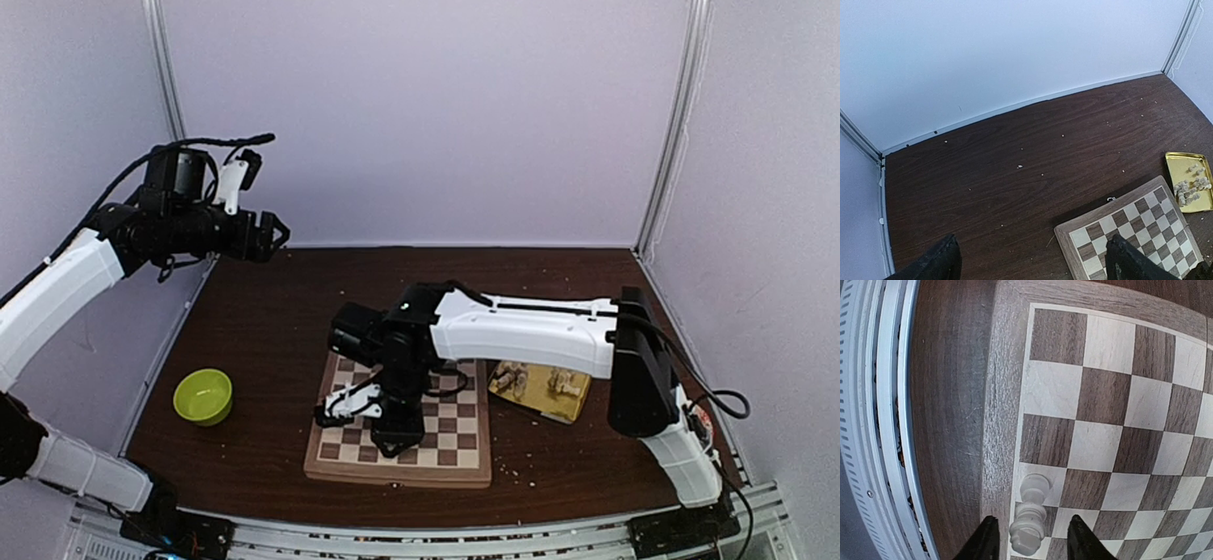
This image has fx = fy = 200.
Judge whether the gold tray at column 1175, row 160 lies more than 28 centimeters away from the camera. True or false?

true

Any idea how far the gold tray at column 1175, row 160 is from the board at column 1131, row 227? Roughly is fine.

about 27 centimeters

The spot at column 1116, row 140 or the board at column 1131, row 227, which one's closer?

the board at column 1131, row 227

If I'm looking through this camera, how far away is the spot at column 1117, row 75? Roughly is fine.

about 65 centimeters

Judging from the image, how far is the spot at column 1147, row 28 from the spot at column 896, row 205? Roughly is fine.

about 92 centimeters

